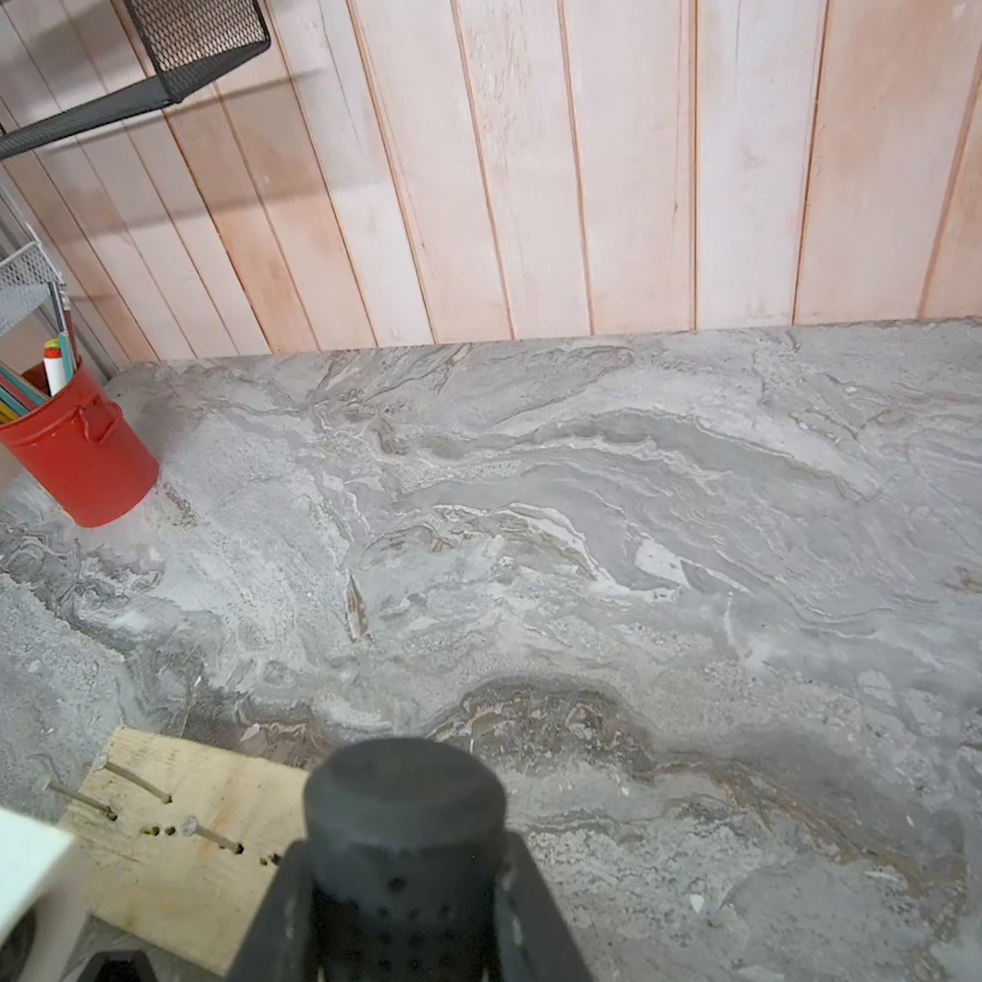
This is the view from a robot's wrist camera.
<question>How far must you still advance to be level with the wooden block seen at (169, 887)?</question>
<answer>Along the gripper's pointing direction, the wooden block seen at (169, 887) lies ahead of the fingertips by 118 millimetres.</answer>
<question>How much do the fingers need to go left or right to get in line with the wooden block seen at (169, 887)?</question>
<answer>The horizontal offset in the image from the tool tip to the wooden block seen at (169, 887) is 109 millimetres left.</answer>
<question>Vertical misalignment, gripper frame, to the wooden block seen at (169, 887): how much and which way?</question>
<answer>In the gripper frame, the vertical correction needed to align with the wooden block seen at (169, 887) is 175 millimetres down.</answer>
